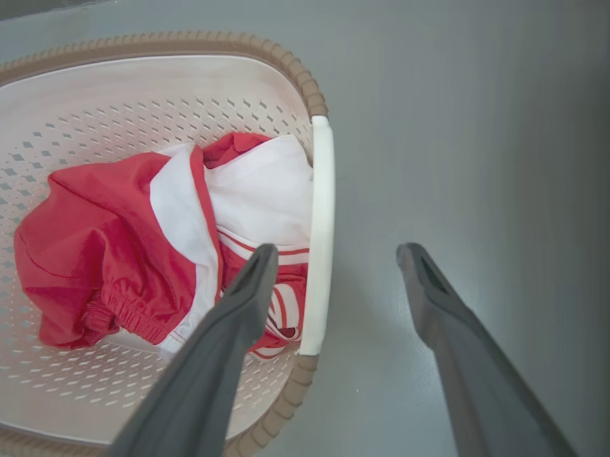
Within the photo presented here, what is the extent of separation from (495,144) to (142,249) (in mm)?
297

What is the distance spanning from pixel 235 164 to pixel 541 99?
27.1cm

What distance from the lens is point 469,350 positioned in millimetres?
66

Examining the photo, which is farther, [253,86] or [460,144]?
[460,144]

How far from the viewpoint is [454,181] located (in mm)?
258

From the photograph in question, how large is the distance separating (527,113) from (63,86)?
363 mm

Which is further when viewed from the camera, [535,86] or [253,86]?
[535,86]

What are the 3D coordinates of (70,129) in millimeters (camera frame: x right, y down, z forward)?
(-179, -76, 243)

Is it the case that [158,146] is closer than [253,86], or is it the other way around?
[253,86]

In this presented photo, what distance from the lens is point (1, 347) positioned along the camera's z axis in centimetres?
22.1

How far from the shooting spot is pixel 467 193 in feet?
0.836

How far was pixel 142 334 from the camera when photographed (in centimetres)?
21.2

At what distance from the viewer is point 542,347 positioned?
0.718ft

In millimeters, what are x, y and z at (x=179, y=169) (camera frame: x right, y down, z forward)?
(-83, -40, 213)

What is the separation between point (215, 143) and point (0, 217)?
168 mm

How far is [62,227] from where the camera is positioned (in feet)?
0.751

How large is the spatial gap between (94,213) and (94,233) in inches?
0.92

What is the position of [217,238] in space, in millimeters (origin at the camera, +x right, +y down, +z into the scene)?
(-59, 7, 219)

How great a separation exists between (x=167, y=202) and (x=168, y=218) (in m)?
0.011

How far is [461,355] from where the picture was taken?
0.067 m

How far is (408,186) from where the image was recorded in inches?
10.36
